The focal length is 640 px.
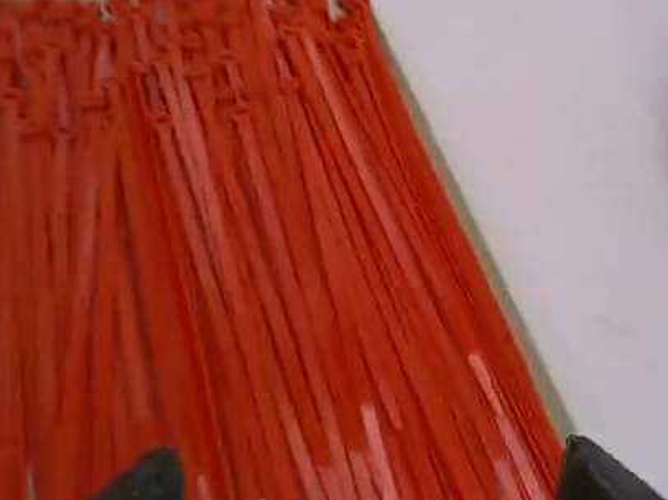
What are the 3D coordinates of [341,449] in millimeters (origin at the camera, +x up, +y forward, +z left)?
(-74, 239, -3)

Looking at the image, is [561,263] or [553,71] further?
[553,71]

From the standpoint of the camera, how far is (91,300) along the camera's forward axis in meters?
0.258

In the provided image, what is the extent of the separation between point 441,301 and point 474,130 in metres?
0.113

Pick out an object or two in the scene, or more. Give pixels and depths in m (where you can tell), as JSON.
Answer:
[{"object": "pale green flat tray", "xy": [542, 375], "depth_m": 0.262}, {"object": "red plastic cable ties", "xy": [158, 287]}]

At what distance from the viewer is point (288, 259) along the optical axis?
0.276 m

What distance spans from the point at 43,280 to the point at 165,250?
0.047 meters

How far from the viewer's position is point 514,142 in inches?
13.42

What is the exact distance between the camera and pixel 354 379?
253 mm

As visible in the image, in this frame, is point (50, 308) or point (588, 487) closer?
point (588, 487)

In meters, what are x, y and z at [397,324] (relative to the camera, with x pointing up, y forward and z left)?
(-0.031, 0.268, -0.027)

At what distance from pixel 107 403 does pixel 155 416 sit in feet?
0.058

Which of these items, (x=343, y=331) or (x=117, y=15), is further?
(x=117, y=15)

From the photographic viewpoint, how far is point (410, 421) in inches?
9.71

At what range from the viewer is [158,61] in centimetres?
32.2

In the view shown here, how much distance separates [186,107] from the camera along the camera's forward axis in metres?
0.305

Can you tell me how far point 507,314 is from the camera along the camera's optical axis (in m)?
0.278

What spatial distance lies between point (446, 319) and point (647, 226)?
0.432 feet
